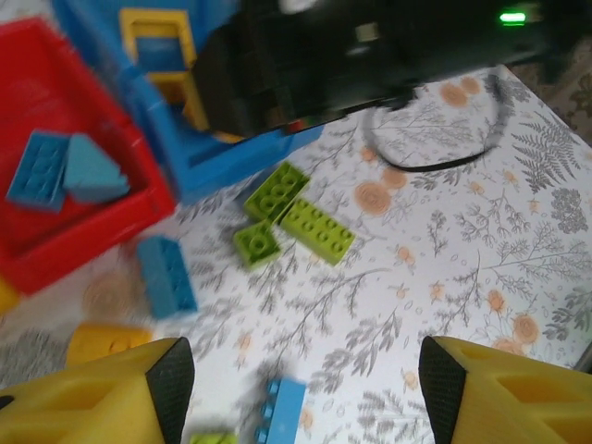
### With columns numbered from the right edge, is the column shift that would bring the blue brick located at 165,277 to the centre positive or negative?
negative

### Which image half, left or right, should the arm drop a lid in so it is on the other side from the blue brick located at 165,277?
right

